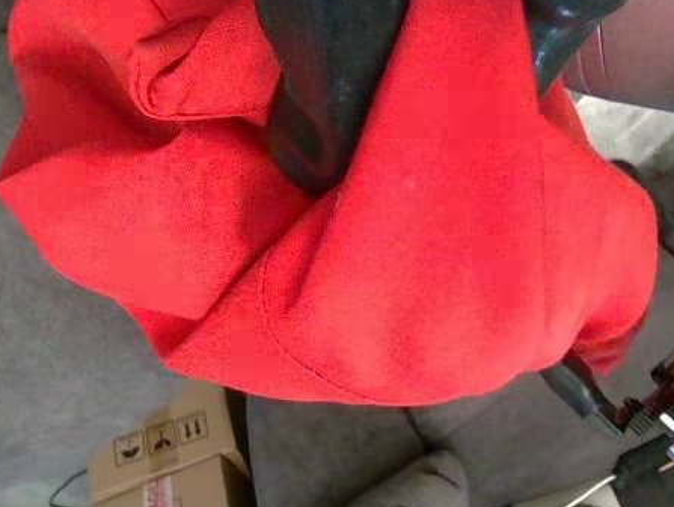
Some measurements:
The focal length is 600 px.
Operator: I wonder if the spot at (58, 323) is further away from the camera than the spot at (124, 219). Answer yes or no.
Robot: Yes
Operator: Where along the depth axis is the spot at (11, 296), counting from the camera?
Robot: Looks like 24.7cm.
Operator: Guess how far the spot at (125, 424) is from the lens.
Robot: Roughly 32.2cm.
Operator: How far is the spot at (53, 228) located from the spot at (662, 26)?
Robot: Just about 25.4cm.
Operator: Where along the depth axis is the spot at (612, 248), counting from the camera?
Robot: Around 9.3cm.
